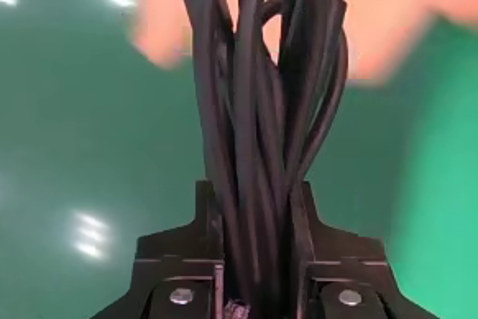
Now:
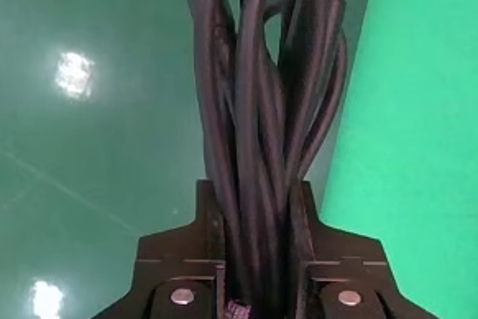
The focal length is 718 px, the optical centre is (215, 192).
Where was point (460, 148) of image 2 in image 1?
out of view
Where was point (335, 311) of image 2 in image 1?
on the gripper
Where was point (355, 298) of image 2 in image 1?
on the gripper
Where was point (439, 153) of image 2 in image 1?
out of view
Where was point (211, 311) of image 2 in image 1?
on the gripper
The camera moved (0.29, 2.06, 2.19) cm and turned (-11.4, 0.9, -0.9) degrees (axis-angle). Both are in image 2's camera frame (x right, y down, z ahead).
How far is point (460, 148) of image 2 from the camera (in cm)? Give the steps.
Same point in image 1: out of view, so can't triangulate
Estimated depth: about 39.1 cm
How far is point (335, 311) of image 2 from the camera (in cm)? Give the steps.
Same point in image 1: it moves with the camera, so can't triangulate
Estimated depth: about 11.7 cm
